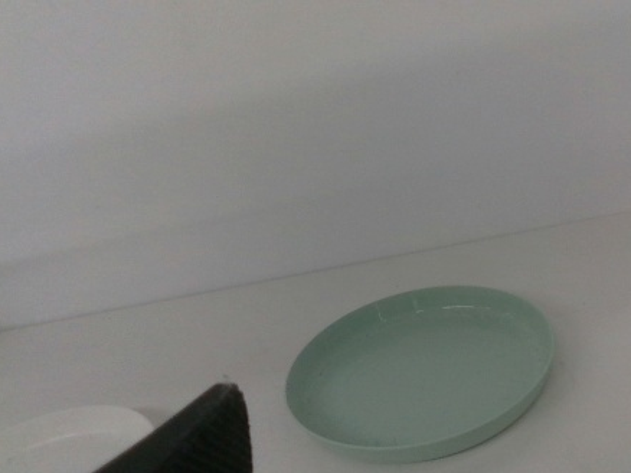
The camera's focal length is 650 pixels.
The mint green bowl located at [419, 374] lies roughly thirty-three centimetres from the fingertips.
